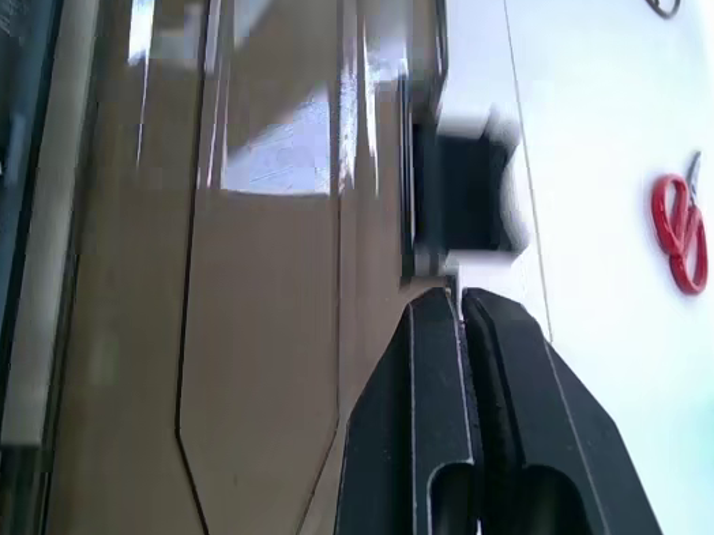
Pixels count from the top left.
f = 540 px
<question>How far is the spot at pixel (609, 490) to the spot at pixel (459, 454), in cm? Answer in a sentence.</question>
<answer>Measured in 3D, the distance from the spot at pixel (609, 490) to the spot at pixel (459, 454) is 1.7 centimeters.</answer>
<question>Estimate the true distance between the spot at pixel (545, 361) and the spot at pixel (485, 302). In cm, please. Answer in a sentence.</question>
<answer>Going straight from the spot at pixel (545, 361) to the spot at pixel (485, 302) covers 1.3 centimeters.</answer>
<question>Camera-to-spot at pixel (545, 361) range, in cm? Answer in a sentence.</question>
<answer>In camera coordinates, the spot at pixel (545, 361) has a depth of 7.1 centimeters.</answer>
